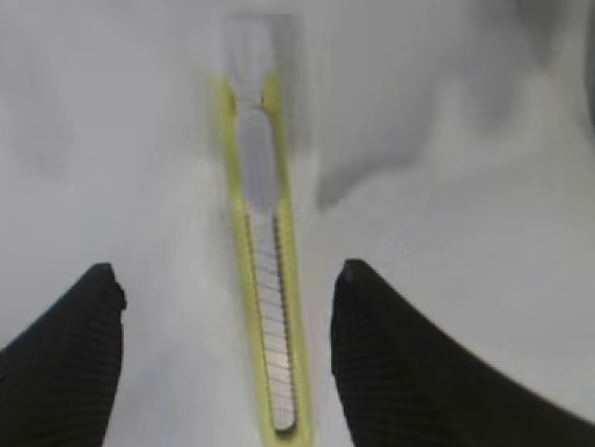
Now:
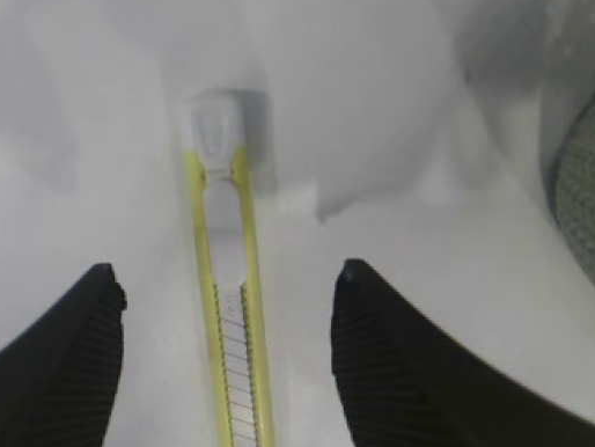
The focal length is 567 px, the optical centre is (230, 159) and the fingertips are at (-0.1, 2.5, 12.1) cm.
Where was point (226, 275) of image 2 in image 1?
[258, 205]
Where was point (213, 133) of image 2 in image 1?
[244, 60]
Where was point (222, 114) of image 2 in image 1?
[254, 38]
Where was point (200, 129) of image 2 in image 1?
[231, 54]
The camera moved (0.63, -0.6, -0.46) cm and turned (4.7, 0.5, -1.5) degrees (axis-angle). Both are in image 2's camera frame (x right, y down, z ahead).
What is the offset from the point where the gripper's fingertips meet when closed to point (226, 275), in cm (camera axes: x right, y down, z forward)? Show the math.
Match in image 1: (258, 205)
Lens distortion: small
With the camera's turn undone = (258, 205) rotated by (-4.7, -0.5, 1.5) degrees = (251, 253)
Parallax in x = 251 - 226 = 25 px
Pixels from centre = 251 - 230 = 21 px
Depth = (focal length × move right - pixels from centre × move ahead) / parallax = (567 × 0.63 - 21 × (-0.46)) / 25 = (357.21 - (-9.66)) / 25 = 366.87 / 25 = 14.7 cm
Right of the camera = (x - centre x) × depth / focal length = (226 - 230) × 14.7 / 567 = -0.1 cm
Down from the camera = (y - centre y) × depth / focal length = (275 - 159) × 14.7 / 567 = 3.0 cm
Offset = (right, down, depth) - fingertips = (-0.1, 3.0, 14.7) - (-0.1, 2.5, 12.1) = (0.0, 0.5, 2.6) cm
If I closed now, would that point be between the fingertips? no
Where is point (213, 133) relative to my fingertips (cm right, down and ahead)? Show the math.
Match in image 1: (244, 60)
Lens distortion: small
With the camera's turn undone = (244, 60) rotated by (-4.7, -0.5, 1.5) degrees = (241, 108)
Parallax in x = 241 - 213 = 28 px
Pixels from centre = 241 - 230 = 11 px
Depth = (focal length × move right - pixels from centre × move ahead) / parallax = (567 × 0.63 - 11 × (-0.46)) / 28 = (357.21 - (-5.06)) / 28 = 362.27 / 28 = 12.9 cm
Right of the camera = (x - centre x) × depth / focal length = (213 - 230) × 12.9 / 567 = -0.4 cm
Down from the camera = (y - centre y) × depth / focal length = (133 - 159) × 12.9 / 567 = -0.6 cm
Offset = (right, down, depth) - fingertips = (-0.4, -0.6, 12.9) - (-0.1, 2.5, 12.1) = (-0.3, -3.1, 0.8) cm
If I closed now, would that point be between the fingertips? no
